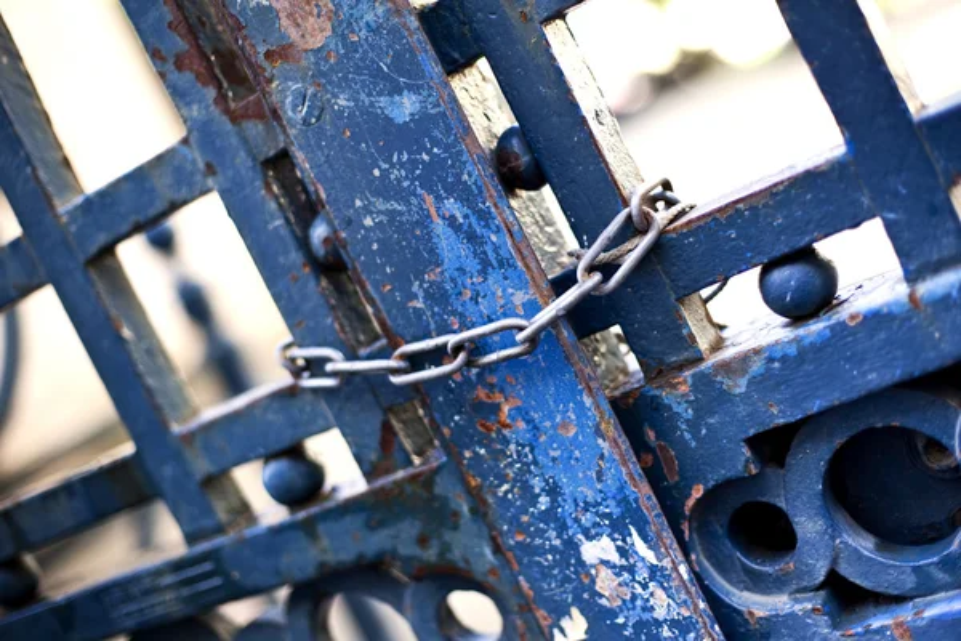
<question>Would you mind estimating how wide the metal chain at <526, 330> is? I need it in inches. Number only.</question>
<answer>0.7</answer>
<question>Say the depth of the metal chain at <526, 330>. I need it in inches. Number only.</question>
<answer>25.5</answer>
